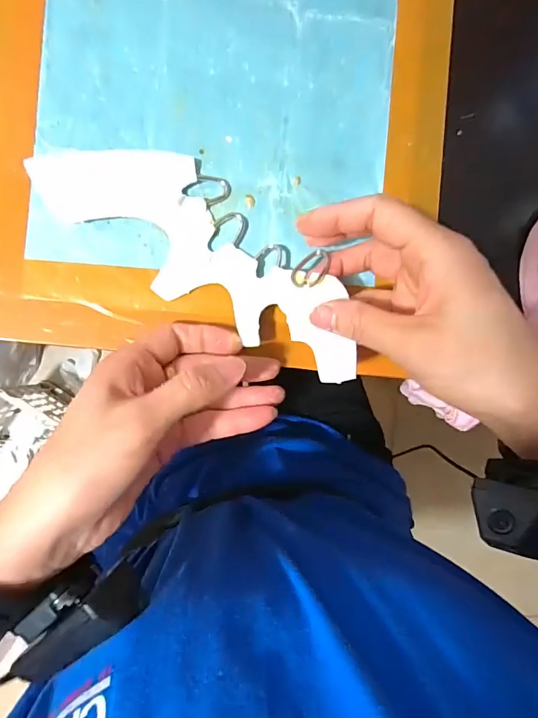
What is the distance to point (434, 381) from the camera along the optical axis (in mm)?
191

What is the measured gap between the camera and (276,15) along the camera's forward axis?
0.271 m

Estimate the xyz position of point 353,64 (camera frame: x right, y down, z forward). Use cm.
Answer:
(5.6, -19.6, 27.8)

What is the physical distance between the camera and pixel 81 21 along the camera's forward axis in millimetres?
257

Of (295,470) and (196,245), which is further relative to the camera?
(295,470)

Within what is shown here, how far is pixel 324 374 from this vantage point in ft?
0.761

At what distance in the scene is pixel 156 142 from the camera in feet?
0.866

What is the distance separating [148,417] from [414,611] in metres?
0.155

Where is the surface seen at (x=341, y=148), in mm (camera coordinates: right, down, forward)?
(48, -140, 277)

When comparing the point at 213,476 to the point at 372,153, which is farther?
the point at 213,476

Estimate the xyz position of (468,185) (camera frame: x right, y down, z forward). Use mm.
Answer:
(169, -147, 352)

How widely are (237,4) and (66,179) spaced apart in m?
0.158

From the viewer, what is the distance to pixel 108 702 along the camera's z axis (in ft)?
0.545

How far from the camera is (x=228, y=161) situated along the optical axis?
0.883 feet

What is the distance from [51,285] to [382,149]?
23.1 cm

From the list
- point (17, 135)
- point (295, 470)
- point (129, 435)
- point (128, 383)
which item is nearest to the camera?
point (129, 435)

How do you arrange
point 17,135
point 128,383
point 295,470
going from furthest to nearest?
point 295,470 → point 17,135 → point 128,383

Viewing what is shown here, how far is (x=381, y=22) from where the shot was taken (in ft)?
0.910

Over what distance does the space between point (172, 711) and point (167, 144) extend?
289mm

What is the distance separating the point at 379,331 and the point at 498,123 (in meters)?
0.266

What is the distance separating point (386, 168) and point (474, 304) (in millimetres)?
145

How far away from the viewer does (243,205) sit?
26.9cm

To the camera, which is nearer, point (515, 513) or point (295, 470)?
point (515, 513)
